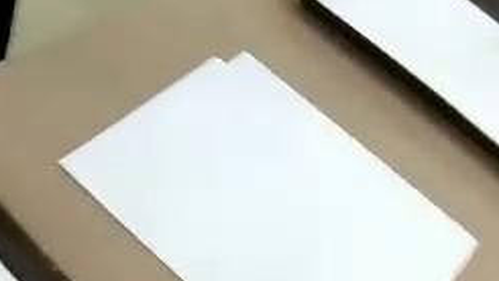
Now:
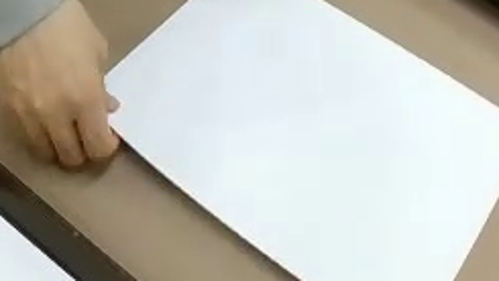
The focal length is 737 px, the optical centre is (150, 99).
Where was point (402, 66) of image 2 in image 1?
[366, 168]
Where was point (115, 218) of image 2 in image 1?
[88, 262]
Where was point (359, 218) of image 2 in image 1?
out of view
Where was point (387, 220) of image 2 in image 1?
out of view
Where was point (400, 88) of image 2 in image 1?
[362, 187]
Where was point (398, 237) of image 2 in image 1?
out of view
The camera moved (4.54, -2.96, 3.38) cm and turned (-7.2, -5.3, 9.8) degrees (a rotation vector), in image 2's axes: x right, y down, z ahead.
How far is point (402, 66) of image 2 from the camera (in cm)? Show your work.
In image 1: (366, 168)
Lens distortion: too large to triangulate
Depth by eye: about 61.5 cm
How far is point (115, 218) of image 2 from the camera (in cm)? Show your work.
In image 1: (88, 262)
Lens distortion: small
Corrected for the turn = (88, 262) rotated by (7.2, 5.3, -9.8) degrees = (177, 169)
Disparity in x = 177 - 115 = 62 px
Pixels from centre = 177 - 150 = 27 px
Depth = (focal length * move right - pixels from centre * move ahead) / disparity = (737 * 4.54 - 27 * 3.38) / 62 = (3345.98 - 91.26) / 62 = 3254.72 / 62 = 52.5 cm
